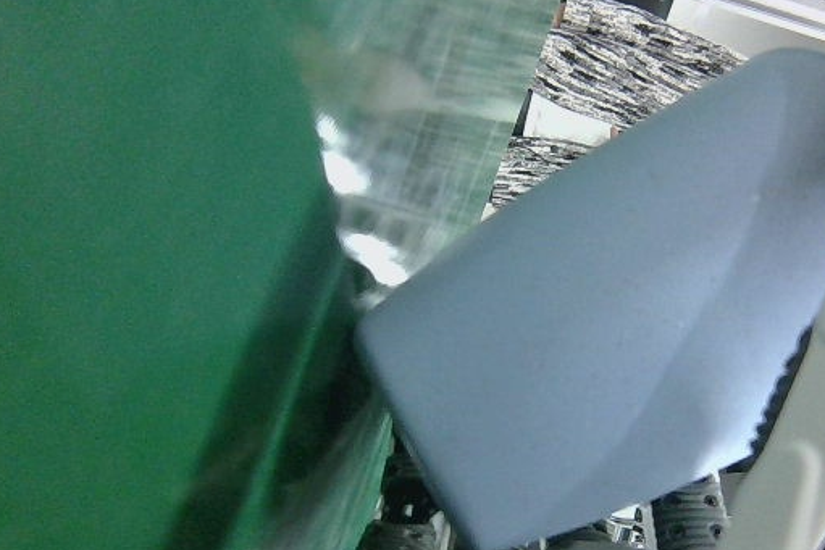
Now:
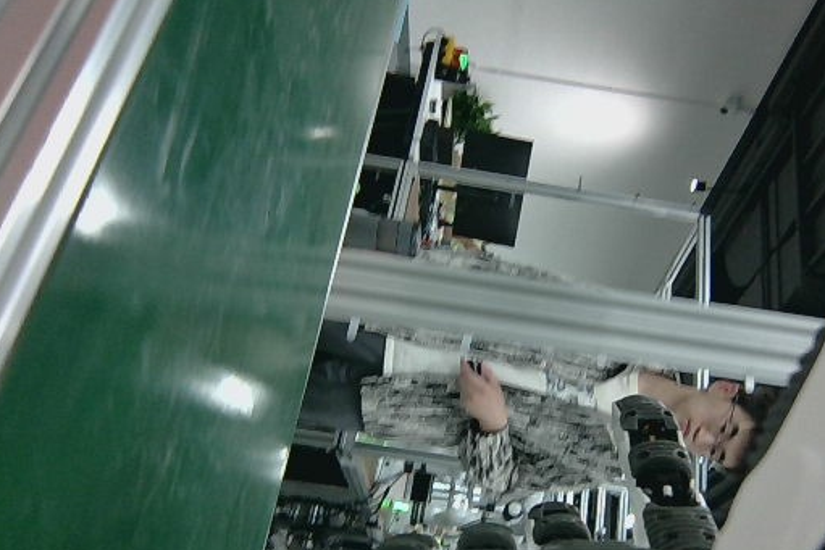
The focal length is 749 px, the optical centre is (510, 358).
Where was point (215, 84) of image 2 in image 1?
out of view
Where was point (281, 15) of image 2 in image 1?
out of view
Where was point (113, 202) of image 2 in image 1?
out of view
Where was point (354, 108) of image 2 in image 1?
out of view
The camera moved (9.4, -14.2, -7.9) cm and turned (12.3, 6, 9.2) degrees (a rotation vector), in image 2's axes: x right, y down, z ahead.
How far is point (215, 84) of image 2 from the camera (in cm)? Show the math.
In image 1: out of view, so can't triangulate
Estimated depth ≈ 25.1 cm
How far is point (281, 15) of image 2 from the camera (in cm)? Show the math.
In image 1: out of view, so can't triangulate
Estimated depth ≈ 30.4 cm
